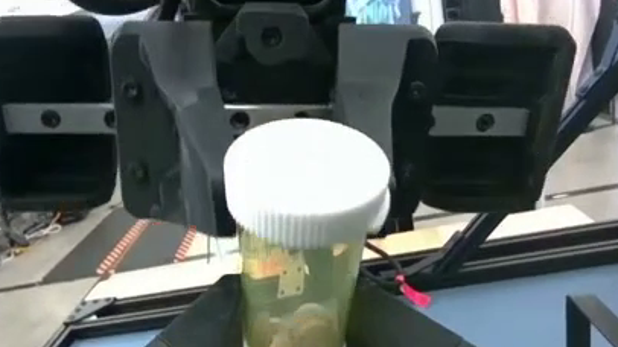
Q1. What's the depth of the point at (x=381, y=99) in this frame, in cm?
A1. About 13.8 centimeters.

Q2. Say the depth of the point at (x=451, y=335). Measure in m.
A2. About 0.077 meters.

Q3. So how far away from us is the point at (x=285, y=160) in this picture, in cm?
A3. About 8.1 centimeters.

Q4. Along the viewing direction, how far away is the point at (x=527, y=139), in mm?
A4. About 173 millimeters.

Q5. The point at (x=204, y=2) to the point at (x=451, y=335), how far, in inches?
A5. About 4.9 inches.

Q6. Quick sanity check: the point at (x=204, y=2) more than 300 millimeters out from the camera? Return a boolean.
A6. False

